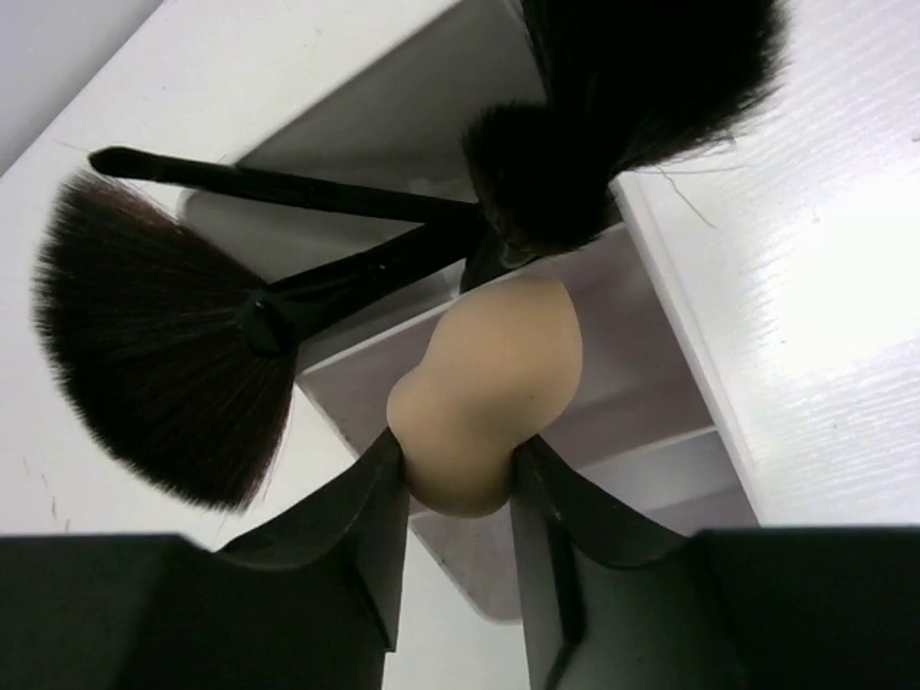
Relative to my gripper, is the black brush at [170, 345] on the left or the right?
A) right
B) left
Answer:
B
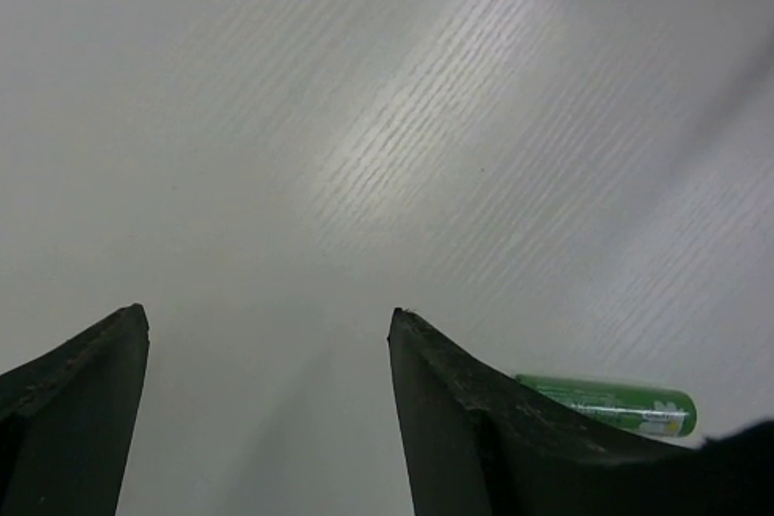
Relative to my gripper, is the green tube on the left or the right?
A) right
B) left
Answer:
A
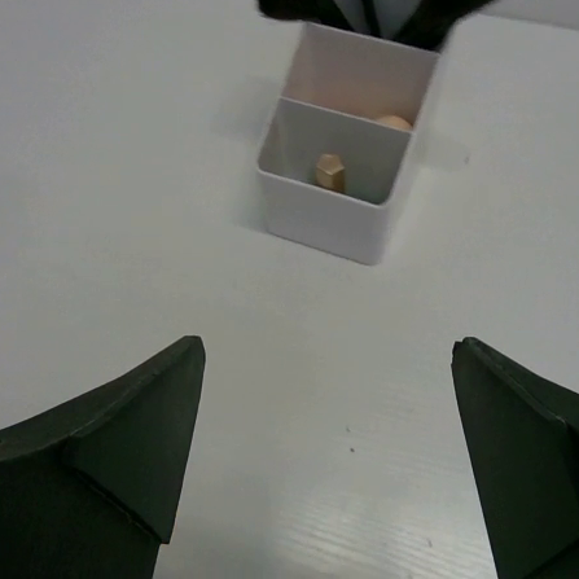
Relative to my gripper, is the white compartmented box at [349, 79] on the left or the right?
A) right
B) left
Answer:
A
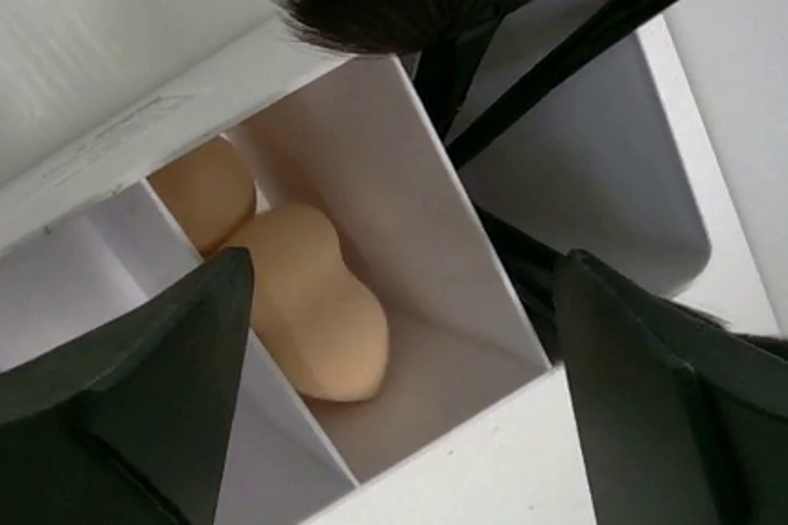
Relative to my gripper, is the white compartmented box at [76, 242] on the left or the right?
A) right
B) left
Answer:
B
